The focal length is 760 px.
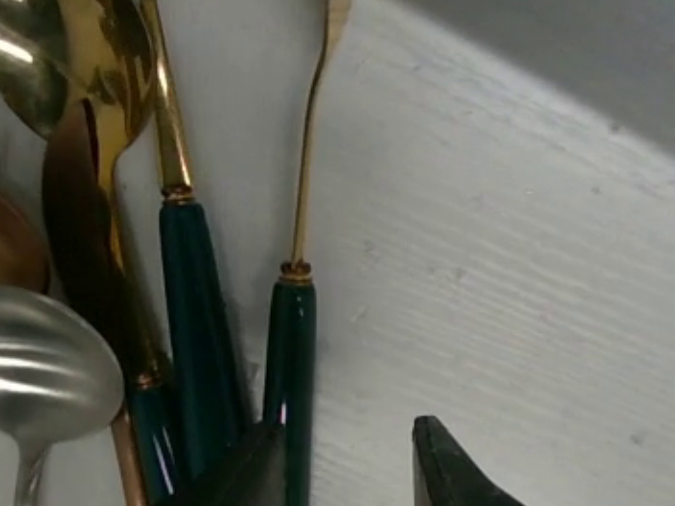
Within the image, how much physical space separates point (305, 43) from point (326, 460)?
0.105 metres

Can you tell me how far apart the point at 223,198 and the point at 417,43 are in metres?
0.058

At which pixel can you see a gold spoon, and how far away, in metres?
[64,25], 0.167 metres

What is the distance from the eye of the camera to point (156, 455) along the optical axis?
7.42 inches

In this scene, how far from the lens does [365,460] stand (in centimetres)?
19.9

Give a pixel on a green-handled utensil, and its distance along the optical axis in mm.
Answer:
(290, 407), 191 mm

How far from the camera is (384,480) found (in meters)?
0.200

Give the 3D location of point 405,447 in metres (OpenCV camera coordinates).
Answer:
(0.018, 0.052, 0.198)

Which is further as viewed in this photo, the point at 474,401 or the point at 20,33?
the point at 474,401

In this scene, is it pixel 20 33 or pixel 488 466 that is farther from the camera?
pixel 488 466

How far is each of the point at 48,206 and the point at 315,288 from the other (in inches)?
2.56

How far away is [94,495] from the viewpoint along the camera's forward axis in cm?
20.2

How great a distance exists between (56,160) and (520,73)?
0.109m

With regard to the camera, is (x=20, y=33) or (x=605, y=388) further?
(x=605, y=388)

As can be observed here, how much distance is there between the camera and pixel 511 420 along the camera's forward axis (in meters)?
0.196

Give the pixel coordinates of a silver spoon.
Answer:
(18, 361)

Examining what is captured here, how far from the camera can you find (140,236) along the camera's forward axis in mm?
187

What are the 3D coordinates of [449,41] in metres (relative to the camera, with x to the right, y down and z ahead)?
(0.026, -0.048, 0.179)

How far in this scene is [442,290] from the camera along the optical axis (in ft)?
0.623

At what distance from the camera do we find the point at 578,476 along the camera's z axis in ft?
0.654
